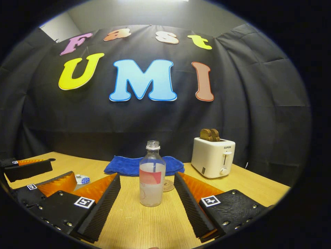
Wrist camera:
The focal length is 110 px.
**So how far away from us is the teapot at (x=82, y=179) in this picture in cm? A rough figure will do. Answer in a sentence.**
The teapot at (x=82, y=179) sits about 18 cm away.

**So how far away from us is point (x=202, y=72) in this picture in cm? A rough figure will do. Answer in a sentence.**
Point (x=202, y=72) sits about 62 cm away.

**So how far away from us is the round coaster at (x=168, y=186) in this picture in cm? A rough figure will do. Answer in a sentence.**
The round coaster at (x=168, y=186) sits about 31 cm away.

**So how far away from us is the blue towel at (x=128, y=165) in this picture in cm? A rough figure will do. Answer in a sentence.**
The blue towel at (x=128, y=165) sits about 43 cm away.

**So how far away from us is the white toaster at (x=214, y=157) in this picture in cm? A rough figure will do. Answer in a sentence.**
The white toaster at (x=214, y=157) sits about 35 cm away.

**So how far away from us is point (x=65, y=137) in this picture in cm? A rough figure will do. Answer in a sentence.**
Point (x=65, y=137) sits about 45 cm away.

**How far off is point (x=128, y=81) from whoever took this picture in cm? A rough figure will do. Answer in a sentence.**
Point (x=128, y=81) sits about 52 cm away.

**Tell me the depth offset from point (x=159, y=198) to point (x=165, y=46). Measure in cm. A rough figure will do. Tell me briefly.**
By about 37 cm.

